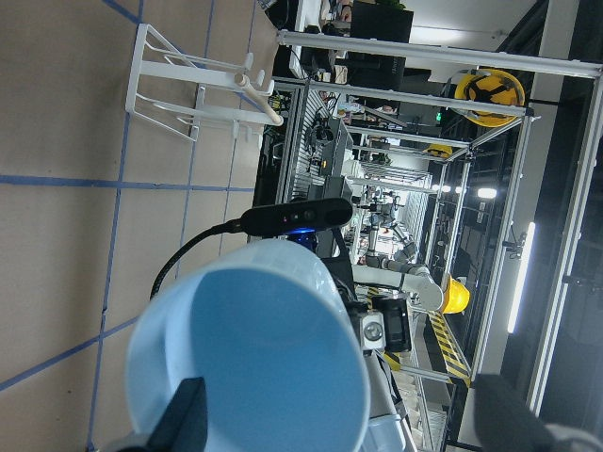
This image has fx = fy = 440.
The lateral correction needed for the light-blue IKEA cup near x=256, y=324 is to the left.
Only counting the approach direction, the light-blue IKEA cup near x=256, y=324 is forward of the fingertip plane by 4.4 centimetres.
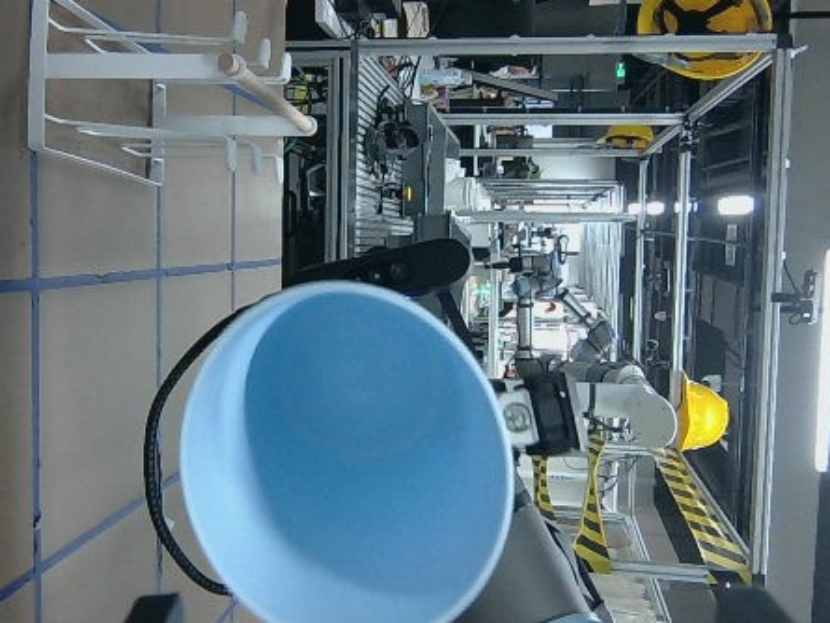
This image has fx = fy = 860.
The lateral correction needed for the light-blue IKEA cup near x=349, y=470 is to the left.
Only counting the approach direction, the light-blue IKEA cup near x=349, y=470 is forward of the fingertip plane by 10.6 centimetres.
